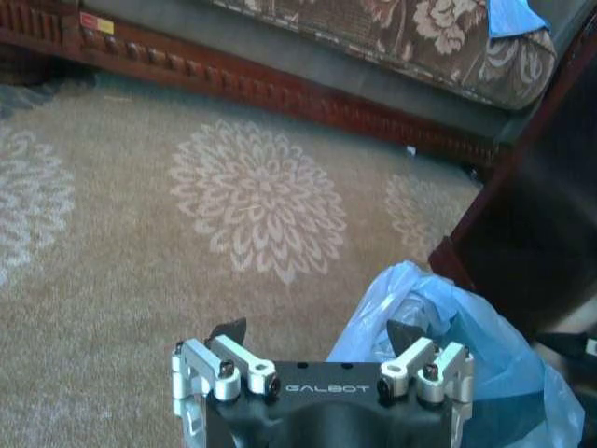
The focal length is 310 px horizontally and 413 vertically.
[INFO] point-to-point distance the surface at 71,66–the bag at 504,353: 972 mm
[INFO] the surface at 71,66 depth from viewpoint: 744 mm
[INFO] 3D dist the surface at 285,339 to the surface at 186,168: 377 mm
